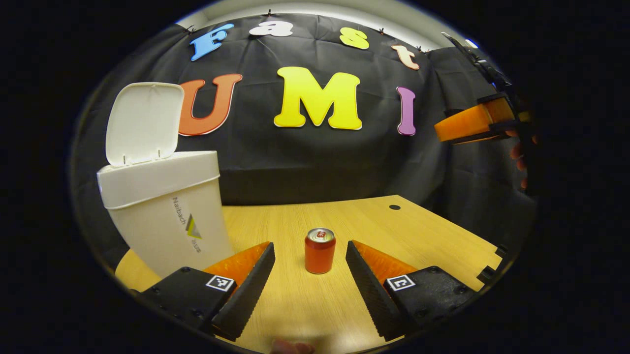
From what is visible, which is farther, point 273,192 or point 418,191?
point 418,191

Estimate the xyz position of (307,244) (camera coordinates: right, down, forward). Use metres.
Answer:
(-0.012, 0.137, 0.280)

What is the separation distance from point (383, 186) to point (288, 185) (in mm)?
449

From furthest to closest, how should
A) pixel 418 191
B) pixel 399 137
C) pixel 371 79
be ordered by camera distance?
pixel 418 191 → pixel 399 137 → pixel 371 79

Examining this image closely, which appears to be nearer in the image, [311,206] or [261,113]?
[261,113]

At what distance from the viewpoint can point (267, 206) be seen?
62.0 cm

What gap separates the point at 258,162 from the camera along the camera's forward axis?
543 millimetres

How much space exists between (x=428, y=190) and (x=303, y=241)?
81.5cm

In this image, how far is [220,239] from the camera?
0.232m

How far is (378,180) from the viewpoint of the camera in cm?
69.5

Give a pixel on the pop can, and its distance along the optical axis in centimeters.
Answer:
(319, 250), 27.0 centimeters

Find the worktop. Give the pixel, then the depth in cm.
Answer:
(424, 231), 45.3 cm

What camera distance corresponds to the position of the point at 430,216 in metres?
0.553

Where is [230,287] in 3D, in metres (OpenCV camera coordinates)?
(-0.047, 0.067, 0.059)

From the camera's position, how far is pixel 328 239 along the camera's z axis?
0.905 ft

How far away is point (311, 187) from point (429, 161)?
2.283 feet

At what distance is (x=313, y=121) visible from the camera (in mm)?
546

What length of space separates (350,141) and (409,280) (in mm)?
591

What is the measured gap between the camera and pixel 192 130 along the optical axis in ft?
1.443

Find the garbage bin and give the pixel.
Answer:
(162,211)
